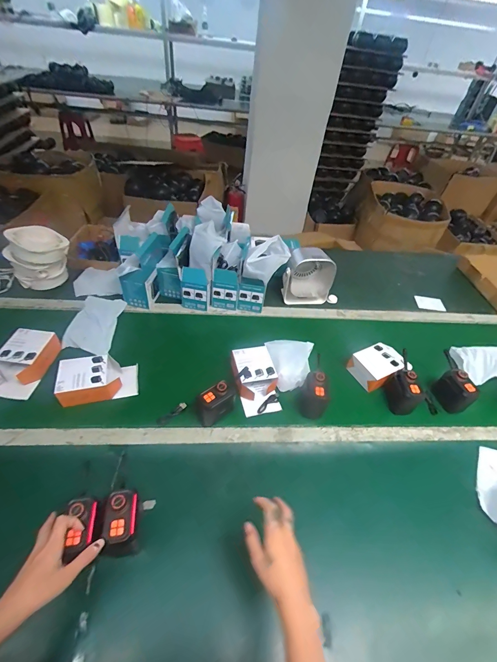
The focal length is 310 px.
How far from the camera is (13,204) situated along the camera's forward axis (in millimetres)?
1906

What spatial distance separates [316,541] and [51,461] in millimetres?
598

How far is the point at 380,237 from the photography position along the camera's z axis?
2157 mm

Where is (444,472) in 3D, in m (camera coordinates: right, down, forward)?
(0.461, 0.332, 0.720)

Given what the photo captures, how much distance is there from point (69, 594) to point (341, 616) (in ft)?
1.509

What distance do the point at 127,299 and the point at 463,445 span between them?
1049 millimetres

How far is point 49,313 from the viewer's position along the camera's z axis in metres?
1.038

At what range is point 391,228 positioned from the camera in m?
2.139

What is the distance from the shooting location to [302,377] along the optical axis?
840mm

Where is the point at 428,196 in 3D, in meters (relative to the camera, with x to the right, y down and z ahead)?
(1.397, -1.045, 2.388)

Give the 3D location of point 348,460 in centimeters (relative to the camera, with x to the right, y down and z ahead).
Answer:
(23.2, 30.0, 71.5)

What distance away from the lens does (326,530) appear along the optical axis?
62.3 centimetres

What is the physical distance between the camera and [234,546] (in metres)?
0.590

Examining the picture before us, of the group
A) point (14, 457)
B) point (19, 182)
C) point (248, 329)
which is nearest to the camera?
point (14, 457)

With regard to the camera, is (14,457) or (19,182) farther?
(19,182)

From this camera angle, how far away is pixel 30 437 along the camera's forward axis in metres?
0.698

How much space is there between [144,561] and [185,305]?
27.36 inches

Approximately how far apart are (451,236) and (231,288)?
2116 mm

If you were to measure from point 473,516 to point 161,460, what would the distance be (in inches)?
26.85

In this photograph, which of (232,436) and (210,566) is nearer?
(210,566)

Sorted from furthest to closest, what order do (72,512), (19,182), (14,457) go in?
(19,182), (14,457), (72,512)

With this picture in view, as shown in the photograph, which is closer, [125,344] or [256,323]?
[125,344]

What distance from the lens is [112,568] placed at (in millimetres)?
545
